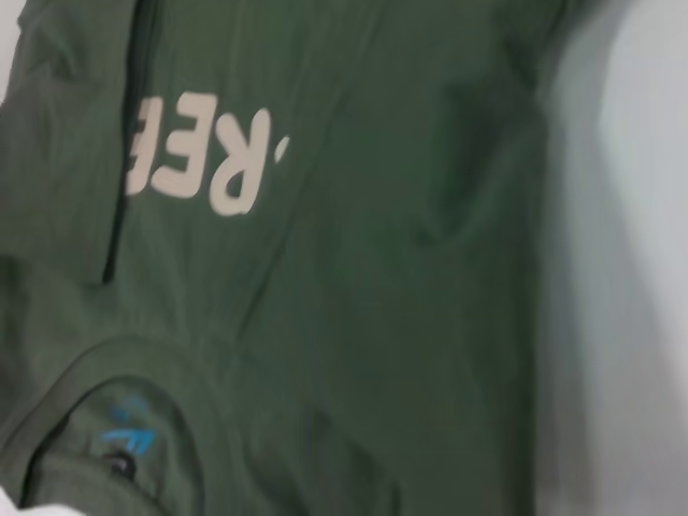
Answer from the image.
Of the point at (x=378, y=458) and the point at (x=148, y=432), which sits deeper in the scene? -> The point at (x=148, y=432).
Of the point at (x=108, y=457) and the point at (x=467, y=148), which sits deeper in the scene? -> The point at (x=108, y=457).
Of the point at (x=556, y=199) and the point at (x=110, y=477), which sits deeper in the scene? -> The point at (x=110, y=477).
I want to know how far the point at (x=266, y=200) is from the camera. -> Around 287 mm.
how far the point at (x=108, y=457) from the point at (x=467, y=148) -> Around 231 mm.
